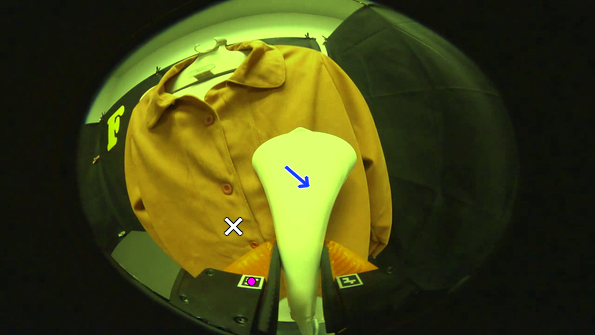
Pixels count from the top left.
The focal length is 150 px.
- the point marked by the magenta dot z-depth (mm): 60
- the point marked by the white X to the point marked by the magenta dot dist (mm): 132
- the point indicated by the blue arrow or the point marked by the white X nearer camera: point indicated by the blue arrow
